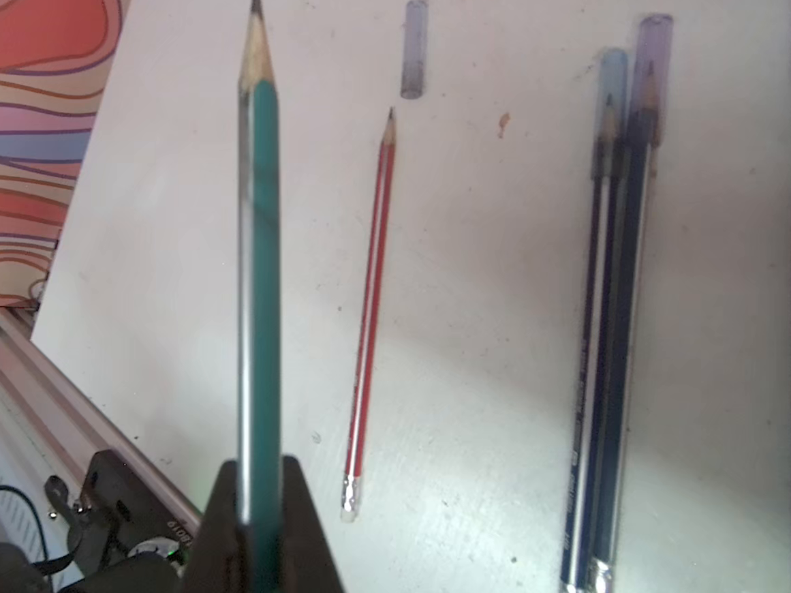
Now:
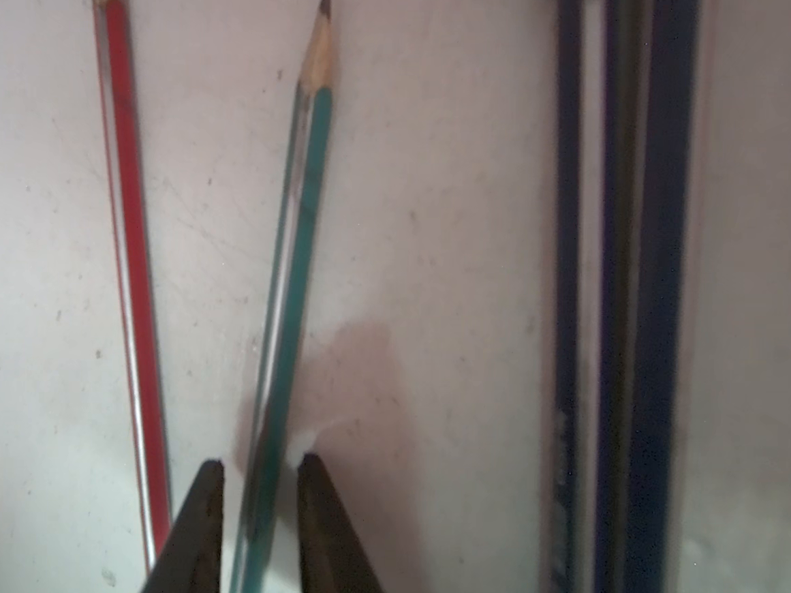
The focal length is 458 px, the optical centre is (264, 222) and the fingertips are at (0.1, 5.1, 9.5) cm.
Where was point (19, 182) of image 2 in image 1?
[310, 217]
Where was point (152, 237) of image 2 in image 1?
[387, 252]
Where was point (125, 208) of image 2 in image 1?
[378, 238]
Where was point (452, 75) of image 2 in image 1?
[549, 202]
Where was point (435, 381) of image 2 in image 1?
[527, 330]
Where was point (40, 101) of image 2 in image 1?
[332, 179]
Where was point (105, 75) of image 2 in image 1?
[381, 175]
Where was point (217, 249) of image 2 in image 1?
[424, 262]
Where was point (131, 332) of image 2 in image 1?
[367, 297]
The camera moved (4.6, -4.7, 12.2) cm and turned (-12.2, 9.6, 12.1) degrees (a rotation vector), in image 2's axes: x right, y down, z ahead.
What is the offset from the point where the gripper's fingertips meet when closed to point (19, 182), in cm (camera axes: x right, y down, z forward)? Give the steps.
In image 1: (310, 217)
Lens distortion: small
Without the rotation = (310, 217) rotated by (12.2, -9.6, -12.1) degrees = (221, 117)
Parallax in x = 221 − 19 = 202 px
Pixels from centre = 221 − 264 = -43 px
Depth = (focal length × move right − pixels from centre × move ahead) ÷ parallax = (458 × 4.6 − (-43) × 12.2) ÷ 202 = (2106.8 − (-524.6)) ÷ 202 = 2631.4 ÷ 202 = 13.0 cm
Right of the camera = (x − centre x) × depth ÷ focal length = (19 − 264) × 13.0 ÷ 458 = -7.0 cm
Down from the camera = (y − centre y) × depth ÷ focal length = (182 − 222) × 13.0 ÷ 458 = -1.1 cm
From the fingertips = (right, down, depth) − fingertips = (-7.0, -1.1, 13.0) − (0.1, 5.1, 9.5) = (-7.1, -6.2, 3.5) cm
If I closed now, would that point be between the fingertips? no
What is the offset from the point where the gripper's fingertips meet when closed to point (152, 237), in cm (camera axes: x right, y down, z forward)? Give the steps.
In image 1: (387, 252)
Lens distortion: small
Without the rotation = (387, 252) rotated by (12.2, -9.6, -12.1) degrees = (302, 137)
Parallax in x = 302 − 152 = 150 px
Pixels from centre = 302 − 264 = 38 px
Depth = (focal length × move right − pixels from centre × move ahead) ÷ parallax = (458 × 4.6 − 38 × 12.2) ÷ 150 = (2106.8 − 463.6) ÷ 150 = 1643.2 ÷ 150 = 11.0 cm
Right of the camera = (x − centre x) × depth ÷ focal length = (152 − 264) × 11.0 ÷ 458 = -2.7 cm
Down from the camera = (y − centre y) × depth ÷ focal length = (237 − 222) × 11.0 ÷ 458 = 0.4 cm
From the fingertips = (right, down, depth) − fingertips = (-2.7, 0.4, 11.0) − (0.1, 5.1, 9.5) = (-2.8, -4.7, 1.5) cm
If I closed now, would that point be between the fingertips? no
